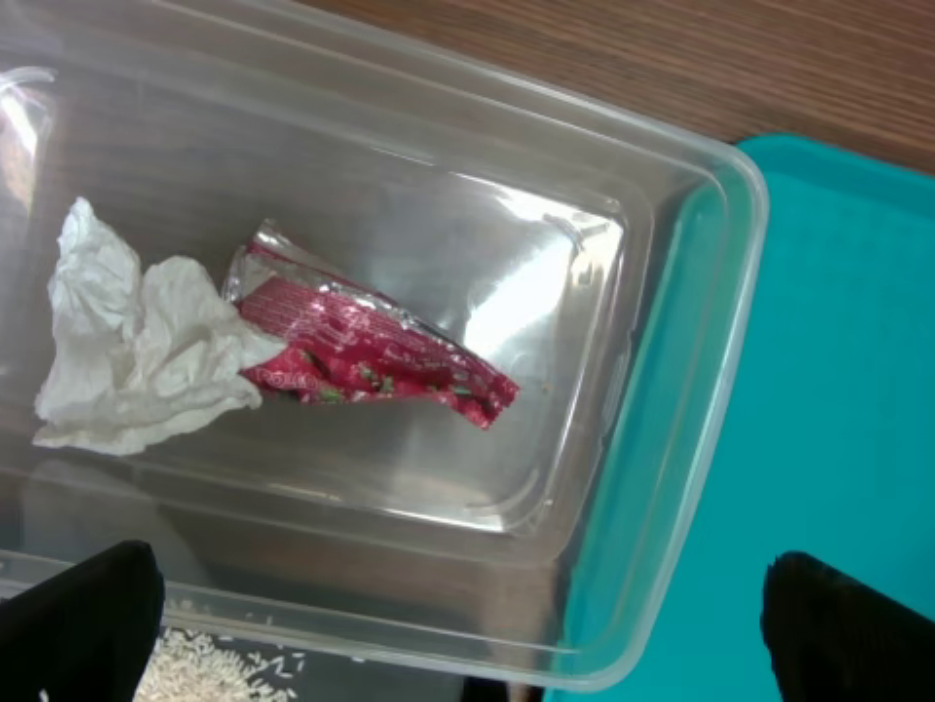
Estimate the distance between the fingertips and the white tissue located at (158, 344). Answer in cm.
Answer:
Measured at the fingertips, my distance to the white tissue located at (158, 344) is 18.7 centimetres.
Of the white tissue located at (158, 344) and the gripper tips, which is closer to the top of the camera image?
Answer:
The white tissue located at (158, 344) is closer to the top edge than the gripper tips.
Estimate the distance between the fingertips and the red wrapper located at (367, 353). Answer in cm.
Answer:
Measured at the fingertips, my distance to the red wrapper located at (367, 353) is 17.2 centimetres.
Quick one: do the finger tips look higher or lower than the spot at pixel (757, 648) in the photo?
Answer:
The finger tips are higher in the photo.
